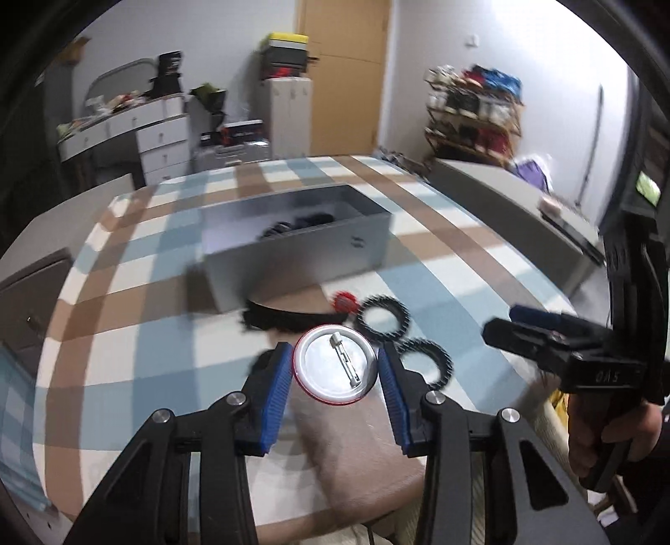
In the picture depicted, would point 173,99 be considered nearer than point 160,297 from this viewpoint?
No

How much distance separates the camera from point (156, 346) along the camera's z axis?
0.597 ft

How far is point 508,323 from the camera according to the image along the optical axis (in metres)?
0.130

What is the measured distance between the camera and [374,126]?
7.199 ft

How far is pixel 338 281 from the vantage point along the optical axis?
0.859ft

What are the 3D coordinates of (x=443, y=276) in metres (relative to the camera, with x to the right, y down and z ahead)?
(0.125, -0.012, 0.280)

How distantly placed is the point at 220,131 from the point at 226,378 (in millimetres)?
1556

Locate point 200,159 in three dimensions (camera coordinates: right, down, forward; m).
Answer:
(-0.757, -0.710, 1.172)

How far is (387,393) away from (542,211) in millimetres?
539

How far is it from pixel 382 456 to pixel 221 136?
1.612 metres

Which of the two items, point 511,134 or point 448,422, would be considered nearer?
point 448,422

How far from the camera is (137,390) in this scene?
5.84 inches

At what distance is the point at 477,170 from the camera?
54.2cm

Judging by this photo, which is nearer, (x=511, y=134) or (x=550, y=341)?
(x=550, y=341)

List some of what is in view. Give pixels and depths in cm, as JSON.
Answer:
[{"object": "open grey box", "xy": [293, 252], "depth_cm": 21.4}, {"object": "checked tablecloth", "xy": [138, 319], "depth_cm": 20.0}, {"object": "pin badge", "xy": [335, 364], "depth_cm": 11.9}]

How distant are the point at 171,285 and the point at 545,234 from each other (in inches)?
22.78

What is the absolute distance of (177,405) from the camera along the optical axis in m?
0.148

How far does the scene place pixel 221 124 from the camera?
1358 millimetres
